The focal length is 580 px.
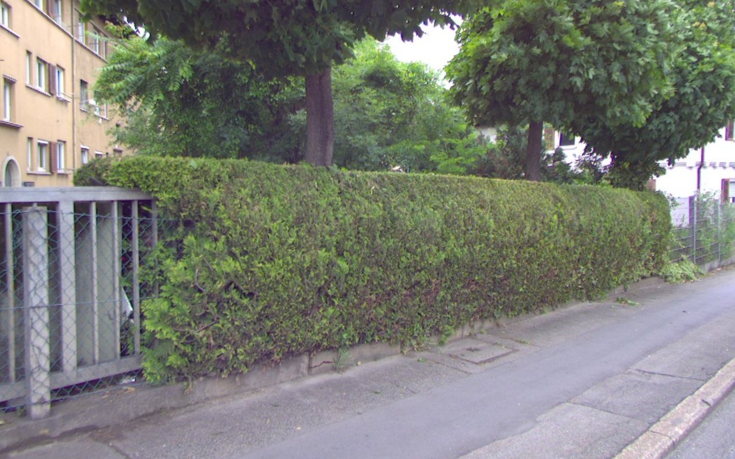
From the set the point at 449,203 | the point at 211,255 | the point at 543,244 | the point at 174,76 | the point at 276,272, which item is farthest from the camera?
the point at 174,76

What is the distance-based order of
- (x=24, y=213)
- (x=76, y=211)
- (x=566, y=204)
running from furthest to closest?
(x=566, y=204)
(x=76, y=211)
(x=24, y=213)

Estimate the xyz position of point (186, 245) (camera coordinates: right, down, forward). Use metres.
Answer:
(-1.16, 0.10, 3.61)

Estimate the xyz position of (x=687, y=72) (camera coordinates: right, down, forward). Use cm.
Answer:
(516, -248, 1027)

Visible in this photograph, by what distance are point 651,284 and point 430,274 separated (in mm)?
6957

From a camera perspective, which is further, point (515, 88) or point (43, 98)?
point (43, 98)

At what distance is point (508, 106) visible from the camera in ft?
26.2

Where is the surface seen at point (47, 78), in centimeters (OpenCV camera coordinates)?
(-1224, -555, 2058)

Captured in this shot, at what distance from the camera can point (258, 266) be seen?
384cm

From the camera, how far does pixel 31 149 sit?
1919cm

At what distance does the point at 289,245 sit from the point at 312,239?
0.22 metres

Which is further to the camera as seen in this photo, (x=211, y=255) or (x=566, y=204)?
(x=566, y=204)

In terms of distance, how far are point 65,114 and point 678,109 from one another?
71.5 ft

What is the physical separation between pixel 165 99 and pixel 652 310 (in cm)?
921

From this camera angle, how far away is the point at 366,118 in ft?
38.2

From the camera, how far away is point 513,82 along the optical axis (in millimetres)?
7349

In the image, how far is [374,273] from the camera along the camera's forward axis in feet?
15.9

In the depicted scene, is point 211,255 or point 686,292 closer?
point 211,255

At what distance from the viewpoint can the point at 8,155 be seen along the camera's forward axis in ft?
55.6

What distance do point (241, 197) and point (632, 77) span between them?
564 centimetres

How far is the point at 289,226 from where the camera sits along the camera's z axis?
406 centimetres

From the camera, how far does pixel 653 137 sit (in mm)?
10786

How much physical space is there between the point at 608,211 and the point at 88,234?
7.45 metres
